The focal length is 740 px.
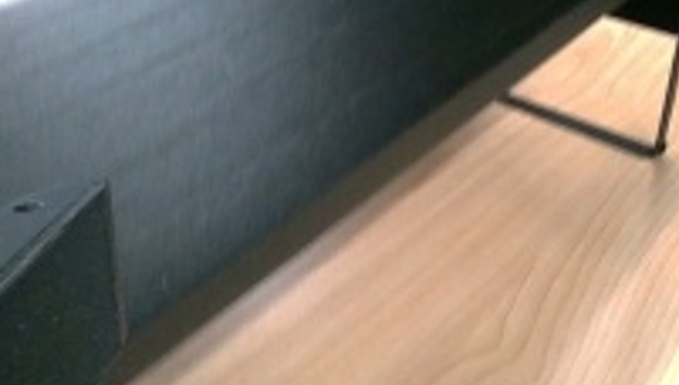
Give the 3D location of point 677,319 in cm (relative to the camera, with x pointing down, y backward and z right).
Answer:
(6.8, -38.7, 18.1)

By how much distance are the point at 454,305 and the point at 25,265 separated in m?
0.347

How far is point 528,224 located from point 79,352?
1.292 ft

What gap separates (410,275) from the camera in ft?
1.396

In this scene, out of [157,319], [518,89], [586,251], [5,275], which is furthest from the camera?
[518,89]

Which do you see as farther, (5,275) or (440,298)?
(440,298)

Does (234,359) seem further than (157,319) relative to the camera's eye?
Yes

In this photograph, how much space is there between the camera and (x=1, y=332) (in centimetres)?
7.2

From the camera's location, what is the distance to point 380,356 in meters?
0.381

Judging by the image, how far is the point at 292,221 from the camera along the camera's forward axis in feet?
0.667

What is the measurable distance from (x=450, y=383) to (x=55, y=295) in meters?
0.309

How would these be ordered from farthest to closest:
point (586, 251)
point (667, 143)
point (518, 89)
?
1. point (518, 89)
2. point (667, 143)
3. point (586, 251)

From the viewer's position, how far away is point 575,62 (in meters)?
0.602

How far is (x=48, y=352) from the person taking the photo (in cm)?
8.1

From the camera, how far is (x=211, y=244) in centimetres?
19.5

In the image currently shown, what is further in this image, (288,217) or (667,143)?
(667,143)

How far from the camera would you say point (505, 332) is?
38.9 centimetres

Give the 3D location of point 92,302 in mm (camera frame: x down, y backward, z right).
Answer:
(13, -91, -30)

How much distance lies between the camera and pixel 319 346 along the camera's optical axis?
0.389 metres

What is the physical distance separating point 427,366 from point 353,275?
0.251 feet

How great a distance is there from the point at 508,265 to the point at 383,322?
8.4 cm

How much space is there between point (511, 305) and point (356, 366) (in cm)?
9.4

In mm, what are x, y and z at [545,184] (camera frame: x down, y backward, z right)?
(-6, -481, 136)
